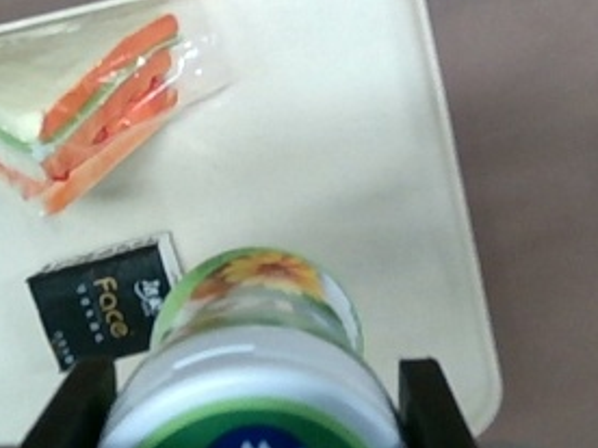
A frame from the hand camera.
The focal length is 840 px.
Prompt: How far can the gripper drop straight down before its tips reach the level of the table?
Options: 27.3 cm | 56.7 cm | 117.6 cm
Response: 27.3 cm

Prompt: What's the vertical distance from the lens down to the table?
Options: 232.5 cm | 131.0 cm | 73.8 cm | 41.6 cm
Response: 41.6 cm

